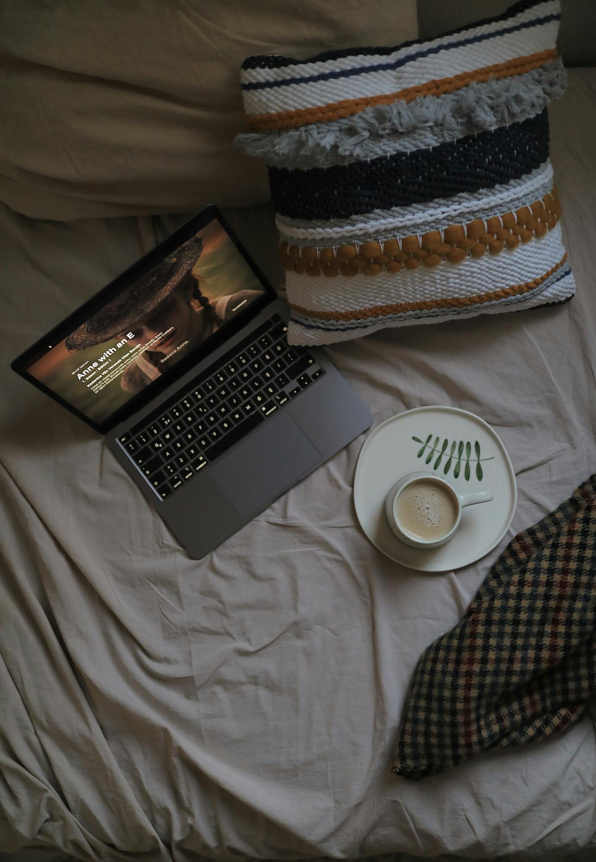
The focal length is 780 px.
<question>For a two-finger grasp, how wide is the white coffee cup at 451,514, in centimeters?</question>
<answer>about 9.4 centimeters</answer>
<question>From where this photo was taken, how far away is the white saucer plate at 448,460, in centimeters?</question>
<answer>about 100.7 centimeters</answer>
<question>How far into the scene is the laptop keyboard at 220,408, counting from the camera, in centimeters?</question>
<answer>about 104.0 centimeters</answer>
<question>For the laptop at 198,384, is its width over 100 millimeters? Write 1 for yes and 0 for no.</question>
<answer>1</answer>
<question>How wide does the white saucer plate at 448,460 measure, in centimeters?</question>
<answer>about 21.5 centimeters</answer>
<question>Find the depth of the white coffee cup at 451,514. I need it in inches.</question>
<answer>about 37.5 inches</answer>
